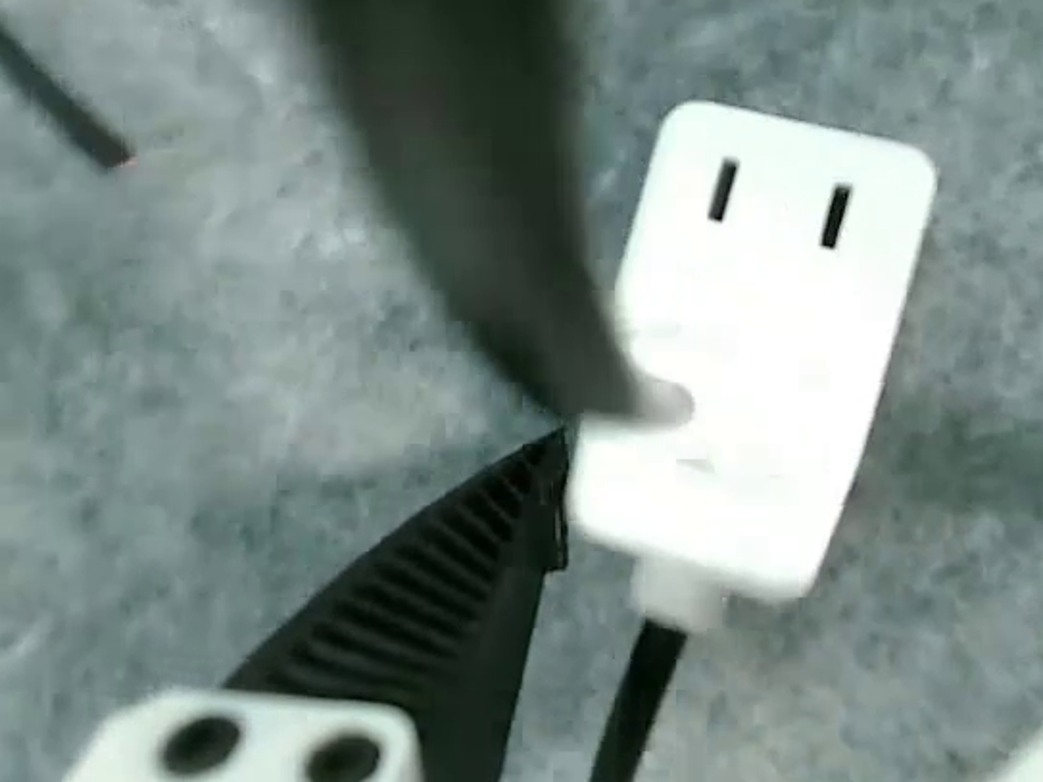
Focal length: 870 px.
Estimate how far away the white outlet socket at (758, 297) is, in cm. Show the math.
True size ~ 5.3 cm
Edges: (685, 565), (807, 123)
Apparent size = sqrt((807 - 685)**2 + (565 - 123)**2) = 459 px
Depth = focal length * true size / apparent size = 870 * 5.3 / 459 = 10.0 cm
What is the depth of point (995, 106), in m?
0.104
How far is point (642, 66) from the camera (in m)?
0.106
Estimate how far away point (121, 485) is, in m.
0.127
